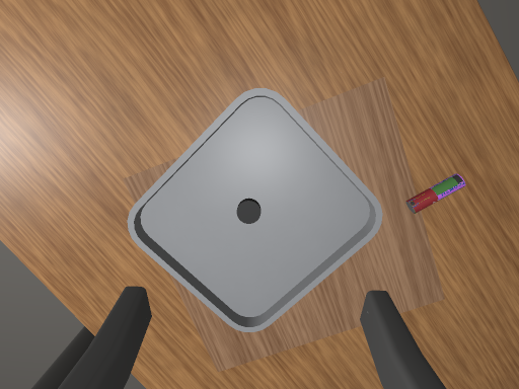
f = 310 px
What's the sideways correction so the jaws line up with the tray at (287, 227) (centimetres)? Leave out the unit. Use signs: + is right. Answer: 3.5
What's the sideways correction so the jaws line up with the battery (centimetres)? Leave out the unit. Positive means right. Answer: 20.7
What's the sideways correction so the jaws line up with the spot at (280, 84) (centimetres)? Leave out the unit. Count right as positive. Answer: 2.3
